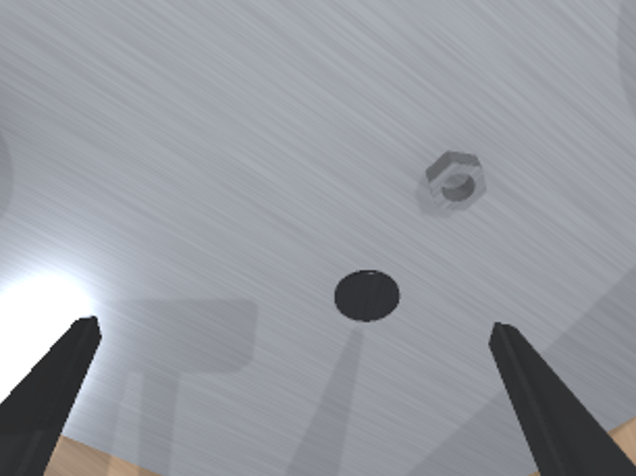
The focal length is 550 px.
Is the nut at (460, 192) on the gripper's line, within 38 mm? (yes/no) no
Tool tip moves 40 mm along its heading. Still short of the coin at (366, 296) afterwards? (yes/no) yes
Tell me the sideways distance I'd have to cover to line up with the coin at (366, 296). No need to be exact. right by 27 mm
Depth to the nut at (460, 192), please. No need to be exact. 178 mm
